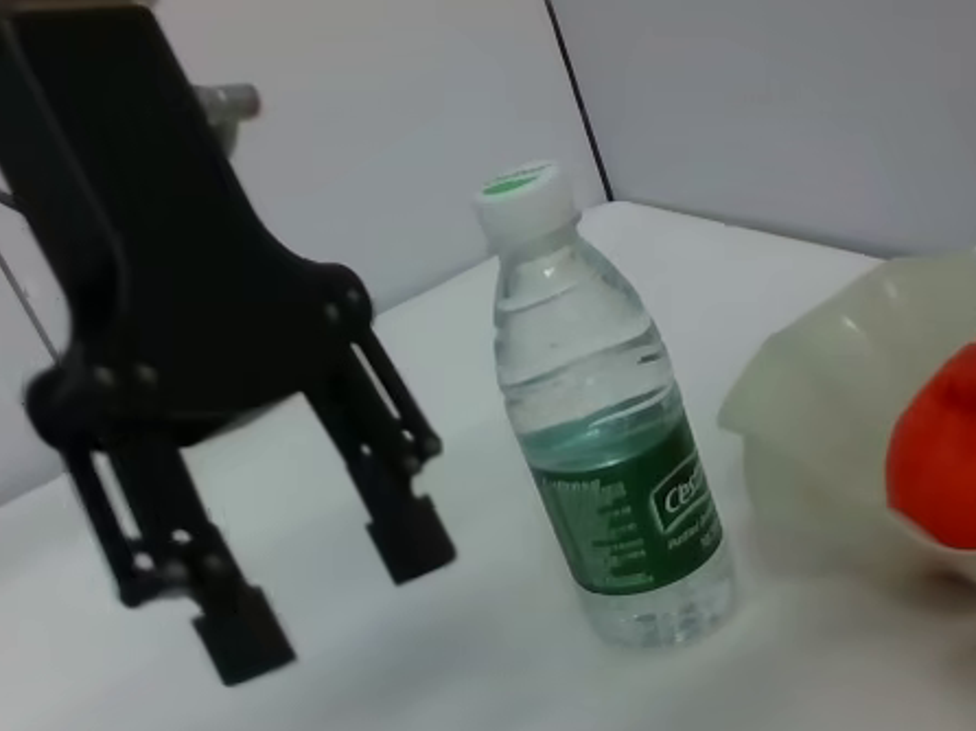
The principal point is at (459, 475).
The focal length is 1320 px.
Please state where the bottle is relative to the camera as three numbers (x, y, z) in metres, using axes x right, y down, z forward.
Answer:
0.044, -0.026, 0.441
